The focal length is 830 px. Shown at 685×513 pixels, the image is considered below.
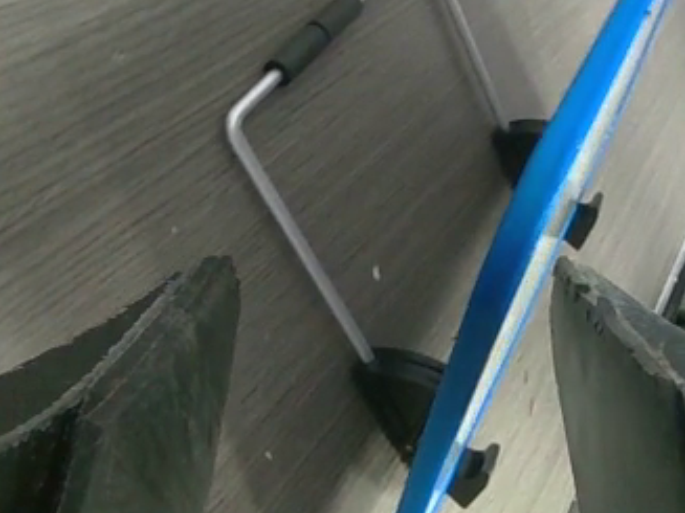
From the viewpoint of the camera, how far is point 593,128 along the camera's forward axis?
120 millimetres

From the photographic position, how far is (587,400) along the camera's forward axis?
0.117 m

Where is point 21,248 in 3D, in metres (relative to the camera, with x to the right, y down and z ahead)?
(-0.076, -0.002, 0.203)

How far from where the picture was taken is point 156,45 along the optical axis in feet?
0.770

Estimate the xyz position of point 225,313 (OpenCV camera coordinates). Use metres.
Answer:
(-0.019, 0.009, 0.140)

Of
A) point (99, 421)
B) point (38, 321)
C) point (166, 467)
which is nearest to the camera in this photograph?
point (99, 421)

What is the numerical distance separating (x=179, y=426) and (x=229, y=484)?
14.6 cm

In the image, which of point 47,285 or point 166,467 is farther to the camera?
point 47,285

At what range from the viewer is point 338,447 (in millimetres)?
291

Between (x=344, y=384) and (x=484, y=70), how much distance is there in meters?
0.172

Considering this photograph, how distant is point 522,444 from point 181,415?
0.311 metres

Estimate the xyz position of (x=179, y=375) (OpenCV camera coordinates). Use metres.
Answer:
(-0.021, 0.015, 0.112)

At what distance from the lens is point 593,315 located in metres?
0.113

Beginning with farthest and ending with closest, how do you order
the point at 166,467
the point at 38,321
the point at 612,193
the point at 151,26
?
the point at 612,193 > the point at 151,26 > the point at 38,321 > the point at 166,467

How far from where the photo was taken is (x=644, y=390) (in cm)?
9.0

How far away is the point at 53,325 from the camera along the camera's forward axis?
209 millimetres

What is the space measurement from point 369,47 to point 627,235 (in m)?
0.283

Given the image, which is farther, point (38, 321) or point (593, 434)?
point (38, 321)

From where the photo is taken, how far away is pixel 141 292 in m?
0.229

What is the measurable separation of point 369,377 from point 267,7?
0.133m

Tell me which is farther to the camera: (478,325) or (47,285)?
(47,285)

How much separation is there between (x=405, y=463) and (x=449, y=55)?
175 mm

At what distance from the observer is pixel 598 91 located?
118 millimetres
